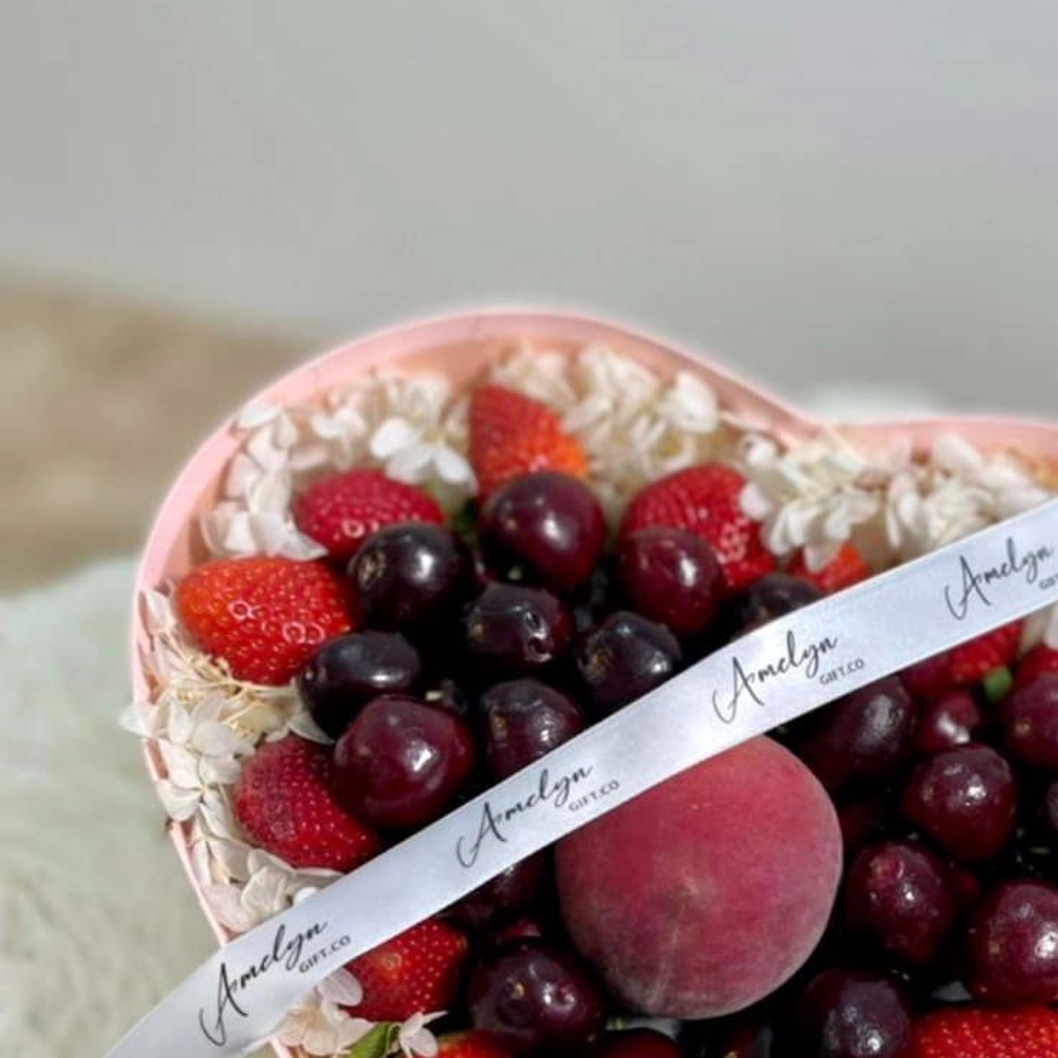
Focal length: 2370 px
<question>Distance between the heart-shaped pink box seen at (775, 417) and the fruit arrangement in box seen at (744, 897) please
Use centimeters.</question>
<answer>About 14.6 cm.</answer>
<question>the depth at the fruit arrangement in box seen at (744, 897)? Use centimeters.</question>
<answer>About 49.8 cm.</answer>
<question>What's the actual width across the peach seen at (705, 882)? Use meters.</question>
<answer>About 0.061 m.</answer>
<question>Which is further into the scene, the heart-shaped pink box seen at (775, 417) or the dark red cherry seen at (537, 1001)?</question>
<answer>The heart-shaped pink box.</answer>
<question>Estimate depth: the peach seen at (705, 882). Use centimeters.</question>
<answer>About 49.7 cm.</answer>
